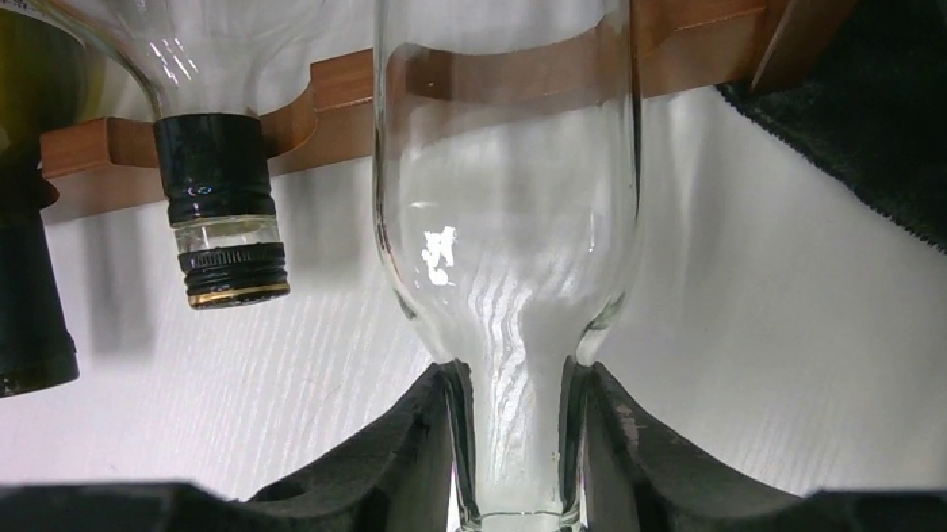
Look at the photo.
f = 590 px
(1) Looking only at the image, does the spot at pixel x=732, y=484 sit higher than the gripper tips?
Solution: no
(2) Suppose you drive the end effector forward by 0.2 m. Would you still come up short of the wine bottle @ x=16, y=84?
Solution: no
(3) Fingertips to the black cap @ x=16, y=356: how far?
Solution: 169 mm
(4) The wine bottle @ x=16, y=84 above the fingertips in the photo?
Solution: yes
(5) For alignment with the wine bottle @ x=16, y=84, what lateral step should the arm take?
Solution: 164 mm left
